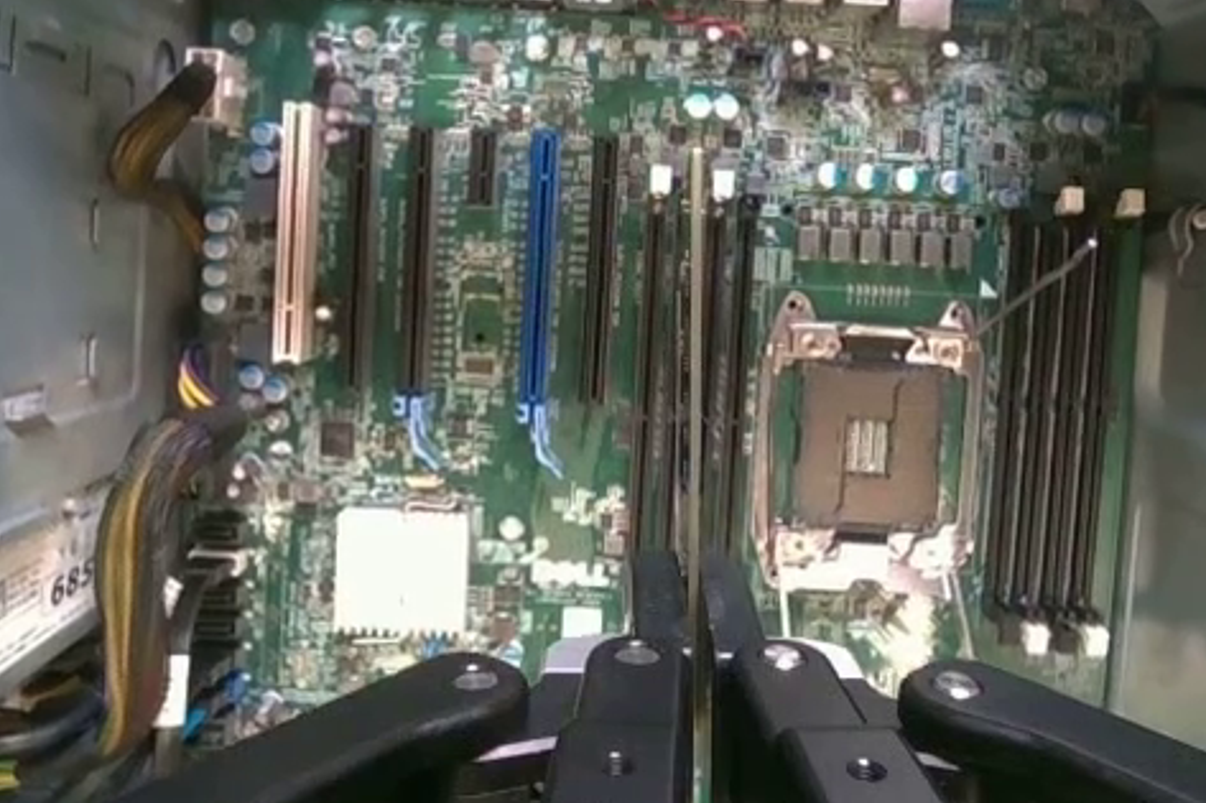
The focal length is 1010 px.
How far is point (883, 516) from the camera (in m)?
0.34
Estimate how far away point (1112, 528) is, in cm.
34.9
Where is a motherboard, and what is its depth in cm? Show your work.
Position in the image: (569, 291)
Edges: (200, 339), (1130, 330)
Span in the image = sqrt((1130 - 200)^2 + (339 - 330)^2) = 930 px
Physical span ≈ 31.8 cm
Depth = focal length * physical span / span in the image = 1010 * 31.8 / 930 = 34.5 cm
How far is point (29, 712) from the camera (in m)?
0.31
